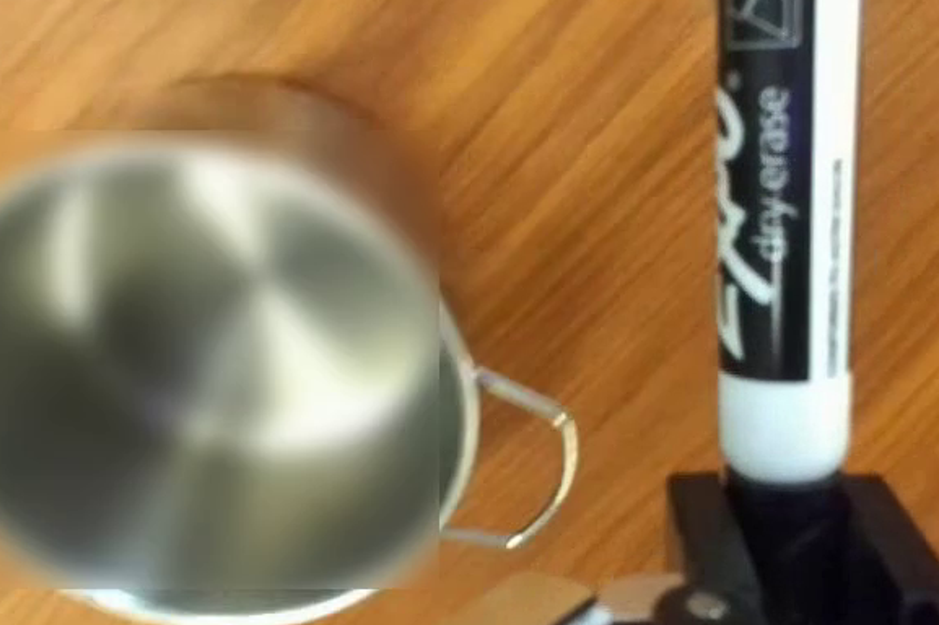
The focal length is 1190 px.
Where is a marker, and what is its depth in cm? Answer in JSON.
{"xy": [801, 323], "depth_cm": 15.0}
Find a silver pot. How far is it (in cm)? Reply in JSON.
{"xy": [192, 383], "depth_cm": 28.1}
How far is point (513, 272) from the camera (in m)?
0.279
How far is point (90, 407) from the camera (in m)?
0.263
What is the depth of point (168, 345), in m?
0.276
